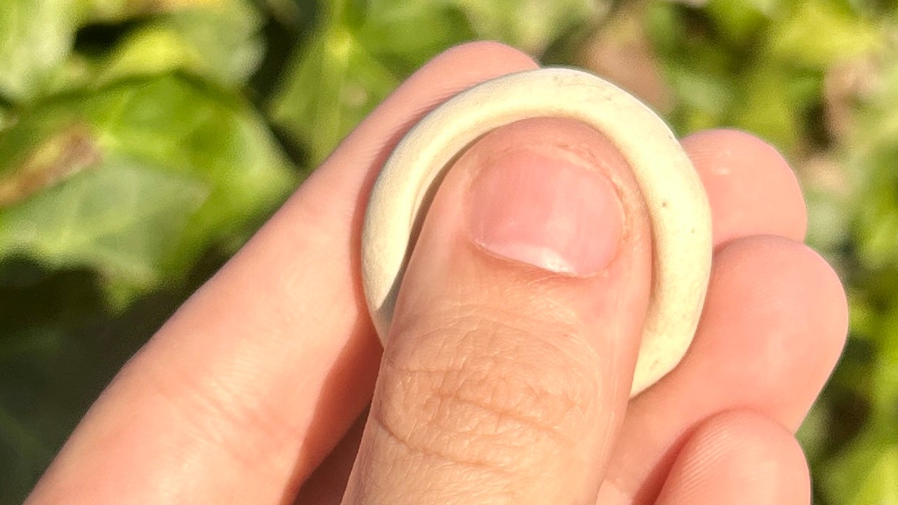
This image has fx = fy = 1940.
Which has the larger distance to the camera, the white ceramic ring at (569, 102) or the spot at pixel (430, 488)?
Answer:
white ceramic ring at (569, 102)
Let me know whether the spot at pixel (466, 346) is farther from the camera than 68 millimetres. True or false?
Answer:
true
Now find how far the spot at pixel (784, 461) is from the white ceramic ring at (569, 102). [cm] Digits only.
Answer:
3.9
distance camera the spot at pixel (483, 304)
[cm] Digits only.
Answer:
14.8
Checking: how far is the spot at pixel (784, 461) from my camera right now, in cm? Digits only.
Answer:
17.5
